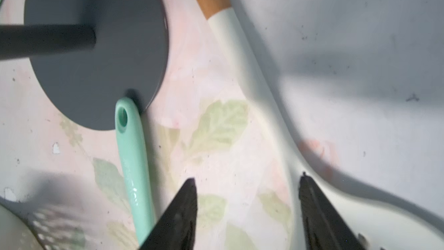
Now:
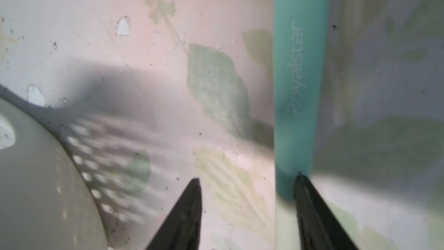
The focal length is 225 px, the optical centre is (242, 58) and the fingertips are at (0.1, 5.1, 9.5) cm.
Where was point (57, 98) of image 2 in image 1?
[23, 195]
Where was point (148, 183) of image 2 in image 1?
[85, 248]
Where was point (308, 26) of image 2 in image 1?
[130, 159]
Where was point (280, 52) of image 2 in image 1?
[123, 171]
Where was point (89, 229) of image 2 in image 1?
out of view
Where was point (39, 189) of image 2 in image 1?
out of view
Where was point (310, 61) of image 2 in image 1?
[135, 175]
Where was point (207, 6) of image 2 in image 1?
[97, 137]
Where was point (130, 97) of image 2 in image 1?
[66, 192]
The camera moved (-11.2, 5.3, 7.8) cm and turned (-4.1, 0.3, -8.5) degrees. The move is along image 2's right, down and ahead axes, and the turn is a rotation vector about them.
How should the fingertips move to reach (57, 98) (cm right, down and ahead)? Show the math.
In image 1: (23, 195)
Lens distortion: small
With the camera's turn undone = (23, 195) rotated by (4.1, -0.3, 8.5) degrees = (12, 142)
Parallax in x = 12 - 57 = -45 px
Pixels from centre = 12 - 242 = -230 px
Depth = (focal length · move right - pixels from centre · move ahead) / parallax = (225 · (-11.2) - (-230) · 7.8) / (-45) = (-2520 - (-1794)) / (-45) = -726 / (-45) = 16.1 cm
Right of the camera ≈ -13.3 cm
Down from the camera ≈ 2.6 cm
Offset = (right, down, depth) - fingertips = (-13.3, 2.6, 16.1) - (0.1, 5.1, 9.5) = (-13.4, -2.5, 6.6) cm
Between the fingers? no
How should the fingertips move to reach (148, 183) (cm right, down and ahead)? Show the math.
In image 1: (85, 248)
Lens distortion: small
With the camera's turn undone = (85, 248) rotated by (4.1, -0.3, 8.5) degrees = (67, 199)
Parallax in x = 67 - 148 = -81 px
Pixels from centre = 67 - 242 = -175 px
Depth = (focal length · move right - pixels from centre · move ahead) / parallax = (225 · (-11.2) - (-175) · 7.8) / (-81) = (-2520 - (-1365)) / (-81) = -1155 / (-81) = 14.3 cm
Right of the camera ≈ -6.0 cm
Down from the camera ≈ 7.4 cm
Offset = (right, down, depth) - fingertips = (-6.0, 7.4, 14.3) - (0.1, 5.1, 9.5) = (-6.1, 2.3, 4.8) cm
Between the fingers? no
